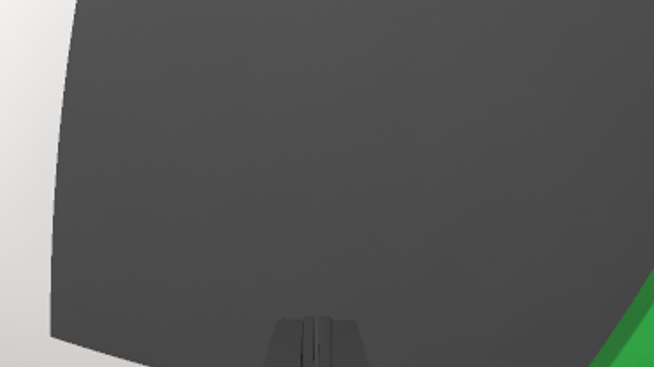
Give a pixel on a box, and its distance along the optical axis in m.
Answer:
(370, 134), 0.114 m

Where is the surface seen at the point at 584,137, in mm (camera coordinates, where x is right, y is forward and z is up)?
(54, 114, 9)

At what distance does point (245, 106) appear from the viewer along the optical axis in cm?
11.2

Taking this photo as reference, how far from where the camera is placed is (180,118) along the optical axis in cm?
11.3

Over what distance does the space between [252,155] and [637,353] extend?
0.557ft

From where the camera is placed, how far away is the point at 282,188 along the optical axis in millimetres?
120

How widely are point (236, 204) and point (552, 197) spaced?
0.223ft

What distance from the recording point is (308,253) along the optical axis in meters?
0.127

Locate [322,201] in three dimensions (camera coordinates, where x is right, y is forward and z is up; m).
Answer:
(-0.001, 0.121, -0.004)

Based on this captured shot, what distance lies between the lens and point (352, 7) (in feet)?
0.337

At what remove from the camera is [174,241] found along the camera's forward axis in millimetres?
126

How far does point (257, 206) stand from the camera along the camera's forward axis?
12.2 cm

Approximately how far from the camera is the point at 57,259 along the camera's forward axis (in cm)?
12.9

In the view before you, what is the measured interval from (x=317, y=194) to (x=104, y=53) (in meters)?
0.052
